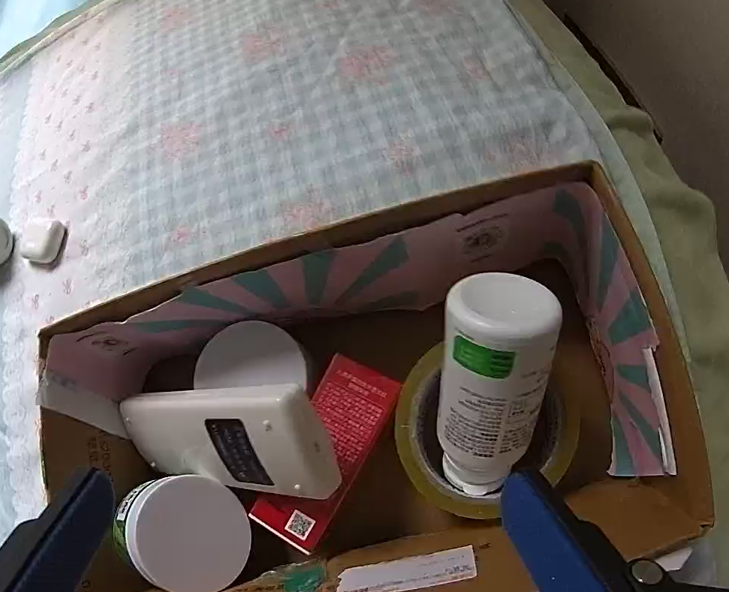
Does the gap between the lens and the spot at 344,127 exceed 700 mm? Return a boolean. False
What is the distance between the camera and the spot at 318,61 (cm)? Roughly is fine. 36 cm
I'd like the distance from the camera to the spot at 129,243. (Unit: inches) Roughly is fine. 14 in
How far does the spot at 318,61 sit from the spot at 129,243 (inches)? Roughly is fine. 9 in
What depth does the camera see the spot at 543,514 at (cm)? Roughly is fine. 9 cm
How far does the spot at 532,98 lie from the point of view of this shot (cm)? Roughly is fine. 31 cm
